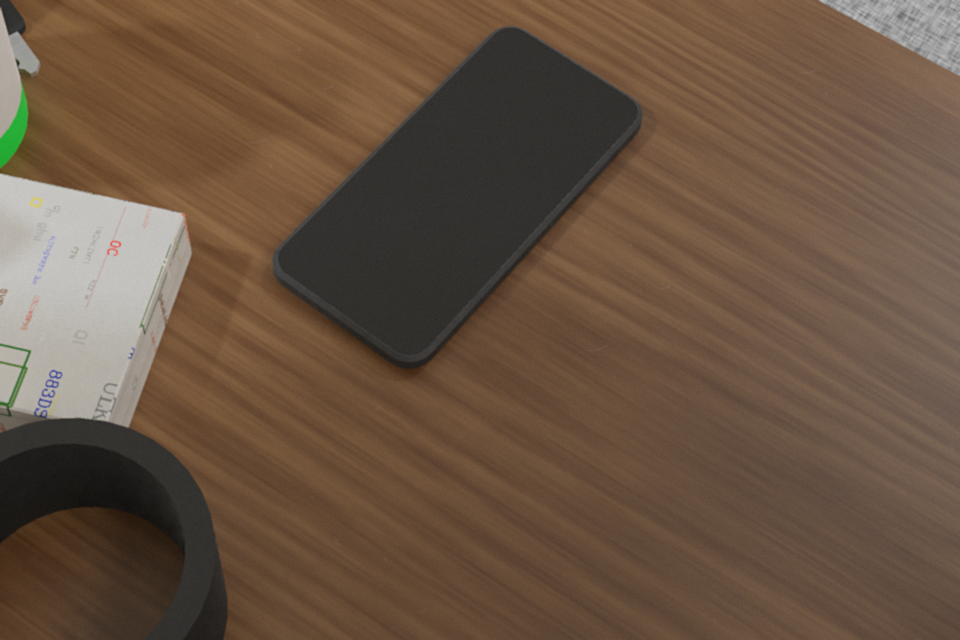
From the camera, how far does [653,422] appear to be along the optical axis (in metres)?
0.655

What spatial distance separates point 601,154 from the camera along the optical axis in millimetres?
700

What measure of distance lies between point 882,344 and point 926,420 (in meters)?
0.032

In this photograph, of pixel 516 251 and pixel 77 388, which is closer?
pixel 77 388

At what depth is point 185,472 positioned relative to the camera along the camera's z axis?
0.586m

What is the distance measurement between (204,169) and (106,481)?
141 millimetres

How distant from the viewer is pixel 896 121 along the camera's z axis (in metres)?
0.723

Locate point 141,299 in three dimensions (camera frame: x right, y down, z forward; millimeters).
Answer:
(-114, -7, 640)

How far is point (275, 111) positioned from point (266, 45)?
0.032 meters

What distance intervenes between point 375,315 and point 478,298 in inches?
1.46

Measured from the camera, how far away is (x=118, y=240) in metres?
0.651

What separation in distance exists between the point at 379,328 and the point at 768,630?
0.551 feet

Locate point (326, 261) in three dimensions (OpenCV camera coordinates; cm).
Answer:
(-5.5, -2.1, 67.3)

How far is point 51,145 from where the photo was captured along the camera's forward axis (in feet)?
2.307

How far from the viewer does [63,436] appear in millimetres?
591

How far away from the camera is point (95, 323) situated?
2.081ft

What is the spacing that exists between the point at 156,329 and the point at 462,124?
13.9 cm

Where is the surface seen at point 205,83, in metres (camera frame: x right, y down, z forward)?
(-0.104, -0.090, 0.720)

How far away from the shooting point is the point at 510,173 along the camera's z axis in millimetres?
695

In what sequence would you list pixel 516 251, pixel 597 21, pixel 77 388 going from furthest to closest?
pixel 597 21 → pixel 516 251 → pixel 77 388

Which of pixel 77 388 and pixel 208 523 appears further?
pixel 77 388

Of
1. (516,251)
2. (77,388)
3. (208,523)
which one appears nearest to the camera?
(208,523)
